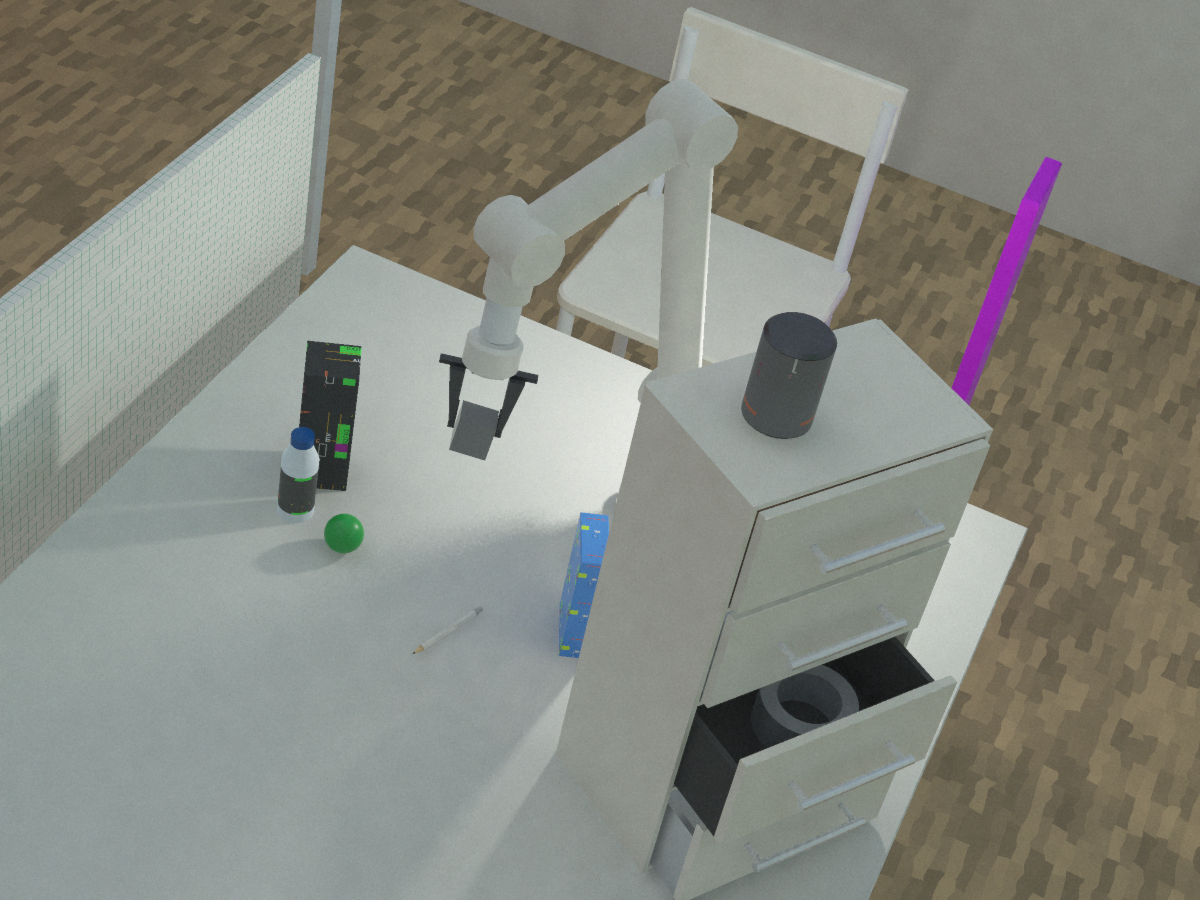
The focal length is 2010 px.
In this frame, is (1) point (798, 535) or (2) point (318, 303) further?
(2) point (318, 303)

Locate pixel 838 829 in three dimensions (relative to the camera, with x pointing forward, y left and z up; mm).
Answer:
(2299, -273, -435)

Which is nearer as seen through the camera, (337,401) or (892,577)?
(892,577)

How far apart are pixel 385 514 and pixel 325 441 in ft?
0.423

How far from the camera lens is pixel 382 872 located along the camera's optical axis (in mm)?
2245

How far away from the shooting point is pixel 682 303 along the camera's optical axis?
2.464 metres

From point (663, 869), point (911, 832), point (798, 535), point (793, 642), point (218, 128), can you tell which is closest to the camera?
point (798, 535)

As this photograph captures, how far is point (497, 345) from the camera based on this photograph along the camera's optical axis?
2.335 m

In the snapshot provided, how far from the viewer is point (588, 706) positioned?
2.316m

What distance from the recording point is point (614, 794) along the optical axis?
2.315m

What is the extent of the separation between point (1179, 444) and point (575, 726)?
2.317m

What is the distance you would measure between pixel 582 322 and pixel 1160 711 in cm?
141.5

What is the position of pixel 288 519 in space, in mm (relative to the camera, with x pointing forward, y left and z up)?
(2628, 408, -91)

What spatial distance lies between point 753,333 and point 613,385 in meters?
0.638

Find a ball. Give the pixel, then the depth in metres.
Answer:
(344, 533), 2.570 metres

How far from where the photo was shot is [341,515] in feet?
8.483

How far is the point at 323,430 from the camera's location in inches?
103.07

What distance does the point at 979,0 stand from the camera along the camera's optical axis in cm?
457.0
